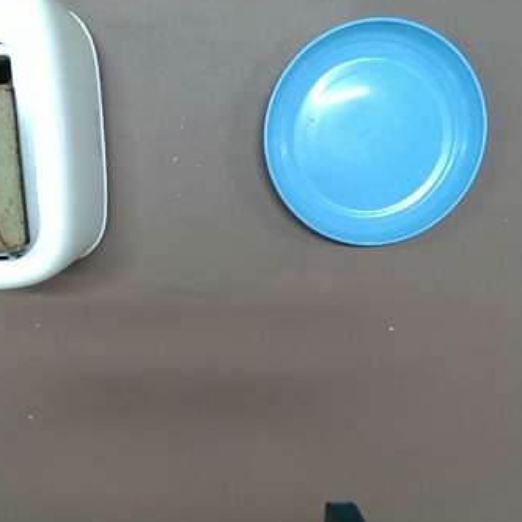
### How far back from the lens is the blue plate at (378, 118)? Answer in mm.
555 millimetres from the camera.

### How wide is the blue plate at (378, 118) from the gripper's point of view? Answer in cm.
About 19.6 centimetres.

